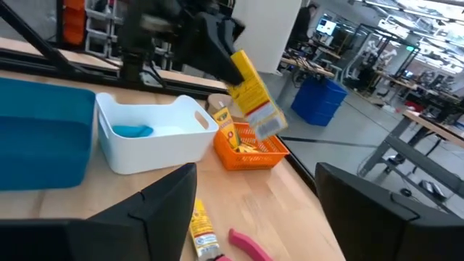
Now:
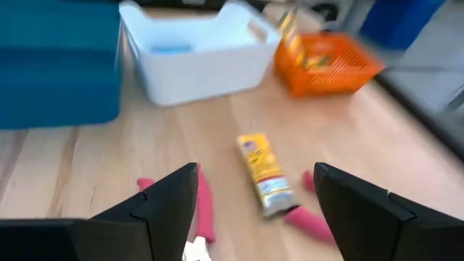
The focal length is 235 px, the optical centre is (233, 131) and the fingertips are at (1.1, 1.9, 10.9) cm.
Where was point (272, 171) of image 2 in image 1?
[206, 228]
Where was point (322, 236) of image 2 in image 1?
out of view
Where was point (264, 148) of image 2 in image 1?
[200, 211]
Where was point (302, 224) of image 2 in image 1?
out of view
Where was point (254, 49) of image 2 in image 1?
[197, 136]
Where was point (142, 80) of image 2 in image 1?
[107, 152]
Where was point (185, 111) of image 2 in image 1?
[139, 179]
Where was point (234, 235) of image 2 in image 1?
out of view
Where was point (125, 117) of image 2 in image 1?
[88, 182]
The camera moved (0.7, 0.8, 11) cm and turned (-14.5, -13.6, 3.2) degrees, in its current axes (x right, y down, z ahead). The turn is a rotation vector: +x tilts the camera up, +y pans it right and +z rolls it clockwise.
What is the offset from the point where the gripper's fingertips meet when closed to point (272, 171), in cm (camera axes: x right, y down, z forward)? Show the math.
Same point in image 1: (206, 228)
Lens distortion: small
Without the rotation = (206, 228) rotated by (14.5, 13.6, -3.2) degrees = (266, 163)
Parallax in y = 163 - 171 = -8 px, too small to triangulate
Depth ≈ 24.6 cm
Right of the camera = (x - centre x) * depth / focal length = (272 - 233) * 24.6 / 235 = 4.1 cm
Down from the camera = (y - centre y) * depth / focal length = (171 - 131) * 24.6 / 235 = 4.2 cm
Offset = (right, down, depth) - fingertips = (4.1, 4.2, 24.6) - (1.1, 1.9, 10.9) = (3.0, 2.3, 13.7) cm
Between the fingers? no
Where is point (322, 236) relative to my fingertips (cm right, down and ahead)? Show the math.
Same point in image 1: out of view, so can't triangulate
Depth ≈ 21.7 cm
Right of the camera = (x - centre x) * depth / focal length = (322 - 233) * 21.7 / 235 = 8.2 cm
Down from the camera = (y - centre y) * depth / focal length = (236 - 131) * 21.7 / 235 = 9.7 cm
Offset = (right, down, depth) - fingertips = (8.2, 9.7, 21.7) - (1.1, 1.9, 10.9) = (7.1, 7.8, 10.8) cm
Between the fingers? no
